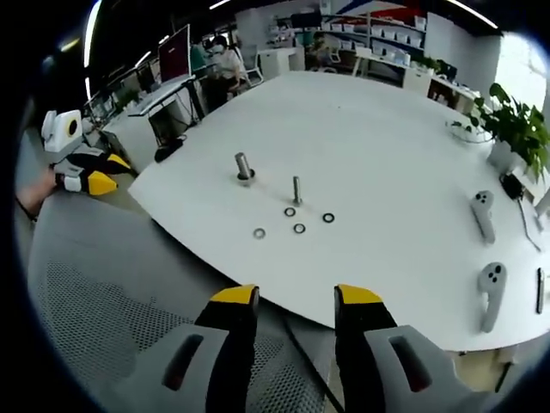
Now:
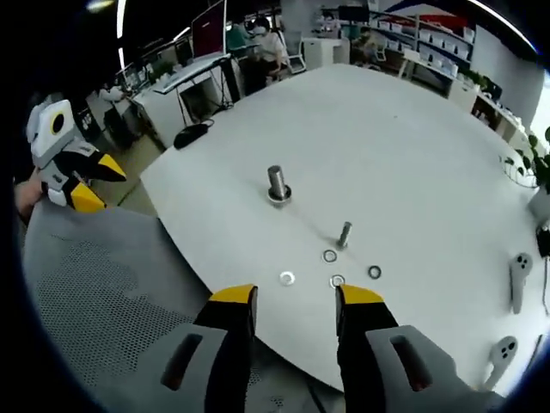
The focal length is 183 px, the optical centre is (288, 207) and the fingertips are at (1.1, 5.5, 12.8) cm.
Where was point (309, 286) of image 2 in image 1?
[278, 236]
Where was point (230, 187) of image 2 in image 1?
[207, 179]
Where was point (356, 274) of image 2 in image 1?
[313, 222]
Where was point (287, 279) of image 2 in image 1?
[259, 235]
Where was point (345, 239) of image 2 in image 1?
[298, 194]
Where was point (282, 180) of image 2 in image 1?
[246, 164]
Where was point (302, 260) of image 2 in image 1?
[269, 218]
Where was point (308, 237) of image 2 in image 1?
[272, 202]
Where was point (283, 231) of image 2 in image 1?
[251, 201]
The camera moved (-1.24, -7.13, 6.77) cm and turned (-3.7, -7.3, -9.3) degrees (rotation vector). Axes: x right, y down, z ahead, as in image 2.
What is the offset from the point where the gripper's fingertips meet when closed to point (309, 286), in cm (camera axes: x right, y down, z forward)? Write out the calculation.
Match in image 1: (278, 236)
Lens distortion: too large to triangulate
Depth: about 20.6 cm
Right of the camera: about 2.5 cm
Down from the camera: about 9.5 cm
Offset = (right, down, depth) - fingertips = (2.5, 9.5, 20.6) - (1.1, 5.5, 12.8) = (1.4, 4.0, 7.8) cm
Is that point where the fingertips would close? no
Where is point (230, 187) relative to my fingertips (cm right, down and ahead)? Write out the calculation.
Match in image 1: (207, 179)
Lens distortion: too large to triangulate
Depth: about 31.1 cm
Right of the camera: about -10.3 cm
Down from the camera: about -3.6 cm
Offset = (right, down, depth) - fingertips = (-10.3, -3.6, 31.1) - (1.1, 5.5, 12.8) = (-11.4, -9.1, 18.3) cm
Is that point where the fingertips would close? no
